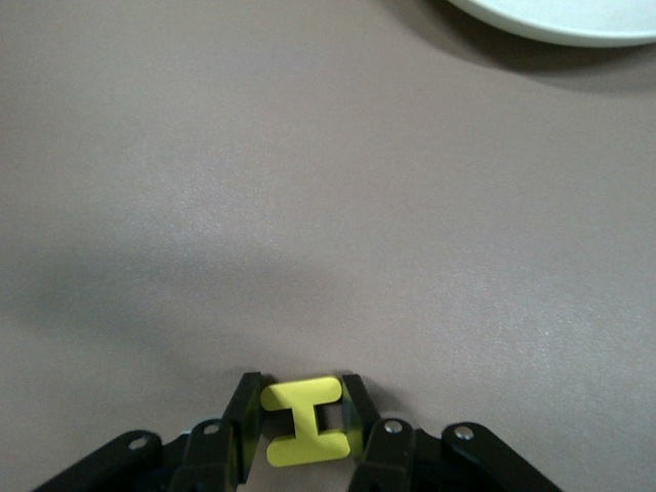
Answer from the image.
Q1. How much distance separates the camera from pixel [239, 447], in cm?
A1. 12.3 centimetres

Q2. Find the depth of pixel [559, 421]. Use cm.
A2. 15.1 centimetres

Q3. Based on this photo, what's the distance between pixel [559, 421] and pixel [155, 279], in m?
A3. 0.172 metres

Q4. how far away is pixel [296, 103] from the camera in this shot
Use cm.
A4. 17.5 centimetres

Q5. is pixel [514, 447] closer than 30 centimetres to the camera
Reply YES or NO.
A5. YES

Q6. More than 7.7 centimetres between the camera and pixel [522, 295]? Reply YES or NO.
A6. YES

